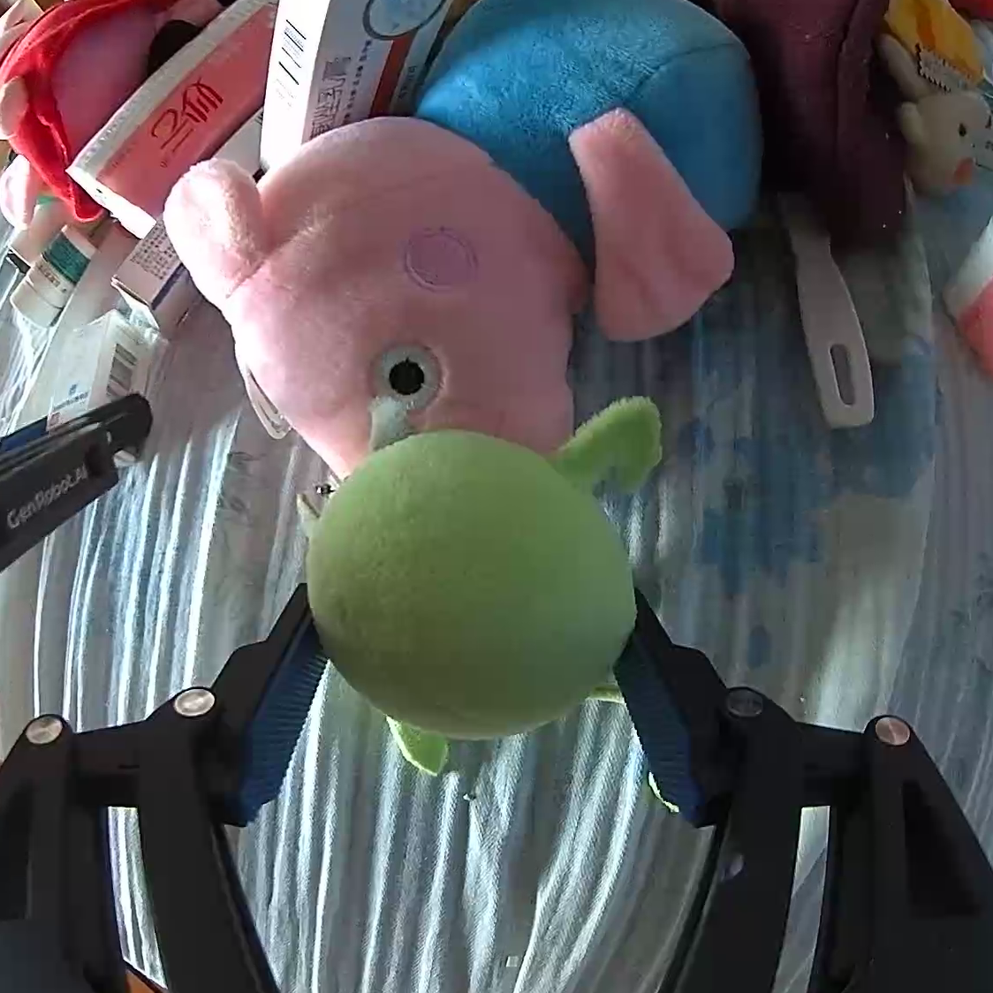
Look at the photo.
* **lens-to-boxed medicine seen at (207, 92) distance:** 152 mm.
* **the round green plush toy seen at (466, 562)_width:** 59 mm.
